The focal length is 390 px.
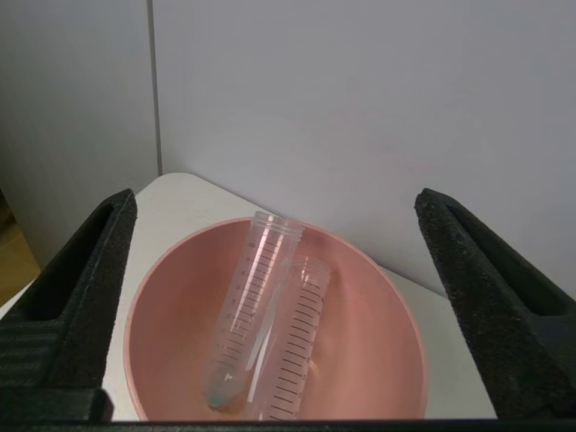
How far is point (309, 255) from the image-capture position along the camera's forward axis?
25.1 centimetres

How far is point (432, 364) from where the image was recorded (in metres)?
0.290

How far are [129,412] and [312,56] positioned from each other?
249 millimetres

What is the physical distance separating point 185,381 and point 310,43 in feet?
0.713

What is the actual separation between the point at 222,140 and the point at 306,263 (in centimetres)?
13.5

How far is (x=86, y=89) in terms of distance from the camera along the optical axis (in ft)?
1.139

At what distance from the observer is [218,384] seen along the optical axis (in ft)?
0.772

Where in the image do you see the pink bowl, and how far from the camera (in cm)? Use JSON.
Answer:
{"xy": [167, 312], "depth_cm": 22.1}

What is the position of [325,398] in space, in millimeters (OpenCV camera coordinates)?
(22, 111, 240)

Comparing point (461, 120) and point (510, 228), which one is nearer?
point (461, 120)

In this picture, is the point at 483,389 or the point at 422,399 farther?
the point at 483,389

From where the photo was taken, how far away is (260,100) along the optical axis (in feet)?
0.917

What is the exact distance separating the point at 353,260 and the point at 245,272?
7.0cm

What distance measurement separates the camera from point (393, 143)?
0.852ft

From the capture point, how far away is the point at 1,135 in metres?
0.485

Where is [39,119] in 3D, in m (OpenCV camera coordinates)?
(-0.288, -0.112, 0.417)

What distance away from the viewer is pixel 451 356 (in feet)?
0.978
